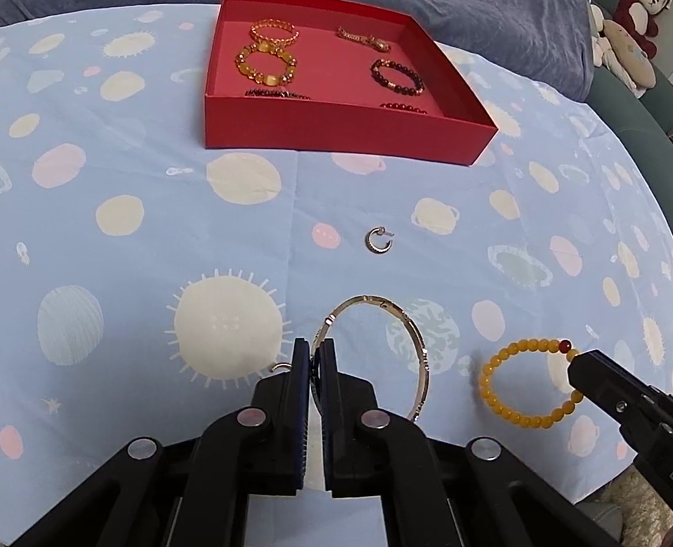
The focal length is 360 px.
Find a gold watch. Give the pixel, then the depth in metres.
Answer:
(363,38), 0.380 metres

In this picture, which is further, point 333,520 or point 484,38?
point 484,38

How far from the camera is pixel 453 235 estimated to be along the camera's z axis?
26.1 cm

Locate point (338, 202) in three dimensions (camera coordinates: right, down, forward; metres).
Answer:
(0.001, -0.050, 0.245)

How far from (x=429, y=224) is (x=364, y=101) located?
5.71 inches

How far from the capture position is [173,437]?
15.1 centimetres

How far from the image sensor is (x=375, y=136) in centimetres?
25.6

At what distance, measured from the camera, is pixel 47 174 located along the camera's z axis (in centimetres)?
19.1

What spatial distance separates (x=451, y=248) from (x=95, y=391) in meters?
0.250

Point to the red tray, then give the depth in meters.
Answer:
(348, 126), 0.243 meters

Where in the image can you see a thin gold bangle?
(416, 341)

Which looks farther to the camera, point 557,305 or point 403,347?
point 557,305

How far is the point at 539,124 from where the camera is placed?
1.355ft

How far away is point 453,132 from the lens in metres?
0.263

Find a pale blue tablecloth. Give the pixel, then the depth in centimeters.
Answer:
[82, 204], 19.0 centimeters

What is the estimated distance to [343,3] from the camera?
1.112ft

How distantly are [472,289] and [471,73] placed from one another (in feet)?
1.147

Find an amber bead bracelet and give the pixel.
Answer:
(265,65)

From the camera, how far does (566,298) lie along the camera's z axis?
0.879ft

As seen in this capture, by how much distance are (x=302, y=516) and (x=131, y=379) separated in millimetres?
113

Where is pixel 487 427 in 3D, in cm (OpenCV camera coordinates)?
(9.7, 9.8, 19.8)

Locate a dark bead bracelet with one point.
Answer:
[396, 74]

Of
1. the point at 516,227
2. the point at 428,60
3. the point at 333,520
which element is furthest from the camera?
the point at 428,60
